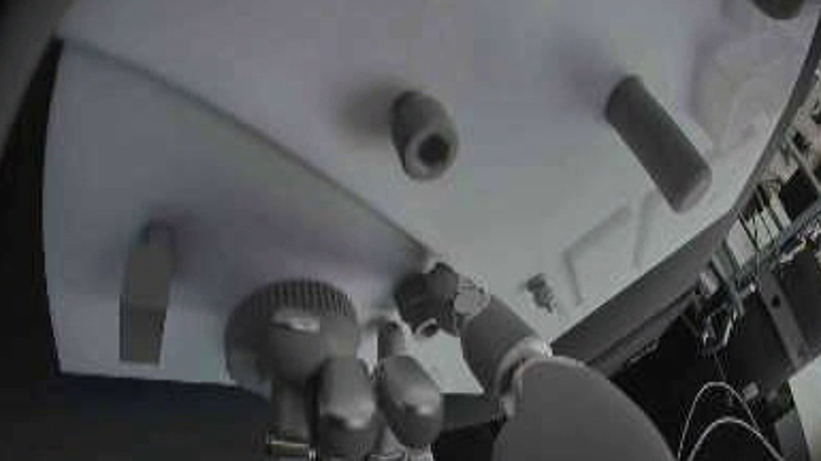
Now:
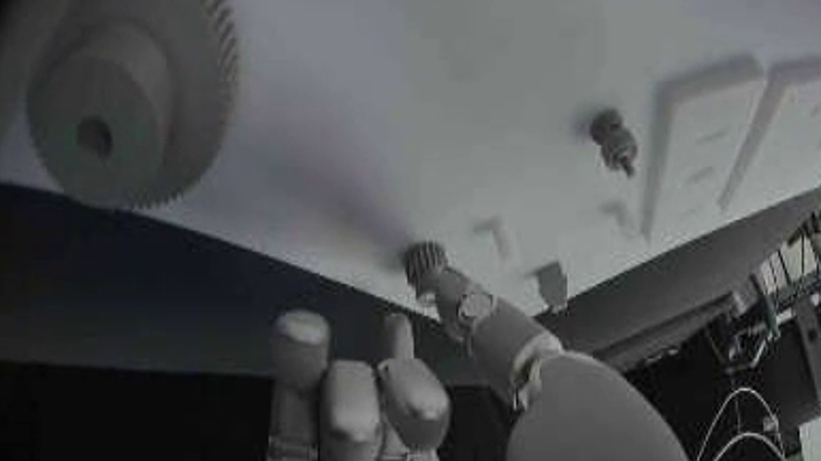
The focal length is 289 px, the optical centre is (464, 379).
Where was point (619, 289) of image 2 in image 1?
[577, 332]
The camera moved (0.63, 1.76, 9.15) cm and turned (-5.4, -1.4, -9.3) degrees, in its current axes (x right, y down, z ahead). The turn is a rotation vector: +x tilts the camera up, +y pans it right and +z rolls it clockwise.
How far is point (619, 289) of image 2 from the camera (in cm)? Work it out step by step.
Match in image 1: (577, 332)
Lens distortion: too large to triangulate
Depth ≈ 29.0 cm
